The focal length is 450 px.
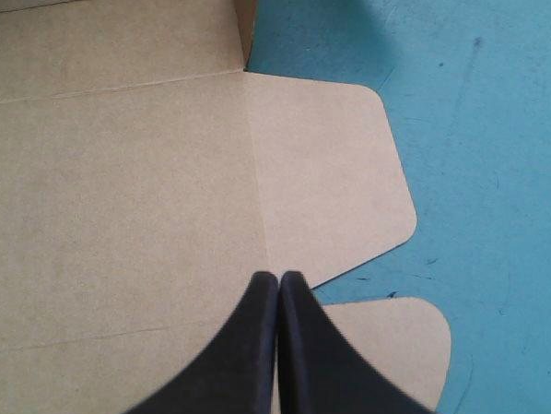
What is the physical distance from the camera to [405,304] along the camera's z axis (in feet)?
0.90

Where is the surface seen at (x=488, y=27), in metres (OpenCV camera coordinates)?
(0.168, -0.142, 0.357)

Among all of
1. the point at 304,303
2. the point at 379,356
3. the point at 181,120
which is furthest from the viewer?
the point at 181,120

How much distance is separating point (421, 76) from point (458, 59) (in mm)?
34

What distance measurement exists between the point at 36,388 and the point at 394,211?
23.6cm

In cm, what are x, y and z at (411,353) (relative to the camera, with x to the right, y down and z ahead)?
(7.7, 8.3, 26.4)

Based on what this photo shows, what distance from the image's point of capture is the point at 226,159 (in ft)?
1.04

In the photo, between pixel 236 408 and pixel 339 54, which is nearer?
pixel 236 408

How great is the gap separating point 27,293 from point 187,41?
21.7cm

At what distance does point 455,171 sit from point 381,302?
4.16 inches

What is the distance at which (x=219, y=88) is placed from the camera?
341 millimetres

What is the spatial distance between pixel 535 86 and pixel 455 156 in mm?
89

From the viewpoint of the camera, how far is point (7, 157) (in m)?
0.32

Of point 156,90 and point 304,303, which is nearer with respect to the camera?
point 304,303

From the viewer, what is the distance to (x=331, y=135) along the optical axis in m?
0.32

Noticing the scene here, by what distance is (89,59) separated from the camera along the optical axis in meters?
0.35

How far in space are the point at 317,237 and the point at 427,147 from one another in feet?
0.34

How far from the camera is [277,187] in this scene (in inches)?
12.07

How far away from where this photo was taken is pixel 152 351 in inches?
10.50

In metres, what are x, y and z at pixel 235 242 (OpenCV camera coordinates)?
(-0.026, 0.022, 0.292)

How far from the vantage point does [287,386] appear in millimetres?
89

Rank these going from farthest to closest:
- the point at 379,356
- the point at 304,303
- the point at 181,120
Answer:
the point at 181,120, the point at 379,356, the point at 304,303
